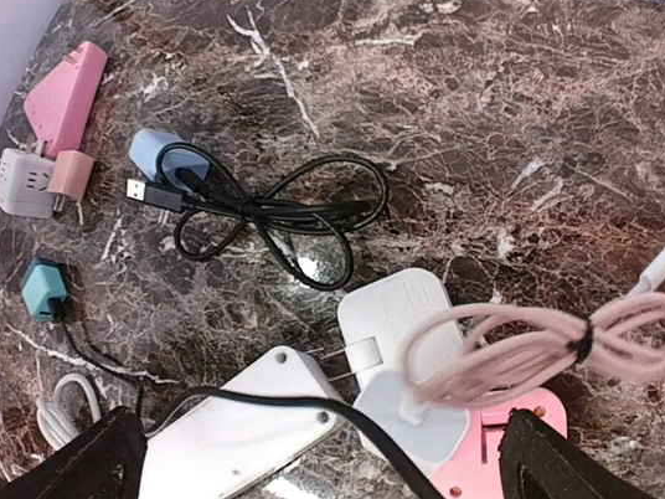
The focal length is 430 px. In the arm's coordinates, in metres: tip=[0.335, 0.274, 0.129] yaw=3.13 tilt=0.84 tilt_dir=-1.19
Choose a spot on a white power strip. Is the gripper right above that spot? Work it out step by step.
White power strip: at (225, 446)
Going straight down, the gripper lands at: (407, 398)
Gap right in the picture: about -0.090 m
Gap up in the picture: about -0.028 m
Picture right, in the arm's axes = (cos(yaw), sin(yaw)) = (cos(3.13), sin(3.13)) = (-1.000, 0.012)
Picture up, in the arm's axes = (-sin(yaw), cos(yaw)) = (-0.012, -1.000)
Move = gap right * picture right + gap up * picture up = -0.090 * (-1.000, 0.012) + (-0.028) * (-0.012, -1.000) = (0.090, 0.027) m
Goal = tip + move = (0.335, 0.274) + (0.090, 0.027) = (0.425, 0.301) m
Distance to move = sqrt(0.090^2 + 0.027^2) = 0.094 m
Lined up (within 0.02 m)? 0.094 >= 0.02, so no
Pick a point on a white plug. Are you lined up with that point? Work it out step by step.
White plug: at (24, 173)
Going straight down, the gripper lands at: (407, 398)
Gap right in the picture: about -0.338 m
Gap up in the picture: about 0.169 m
Picture right, in the arm's axes = (cos(yaw), sin(yaw)) = (cos(3.13), sin(3.13)) = (-1.000, 0.012)
Picture up, in the arm's axes = (-sin(yaw), cos(yaw)) = (-0.012, -1.000)
Move = gap right * picture right + gap up * picture up = -0.338 * (-1.000, 0.012) + 0.169 * (-0.012, -1.000) = (0.336, -0.173) m
Goal = tip + move = (0.335, 0.274) + (0.336, -0.173) = (0.671, 0.101) m
Distance to move = sqrt(0.336^2 + (-0.173)^2) = 0.378 m
Lined up (within 0.02 m)? 0.378 >= 0.02, so no
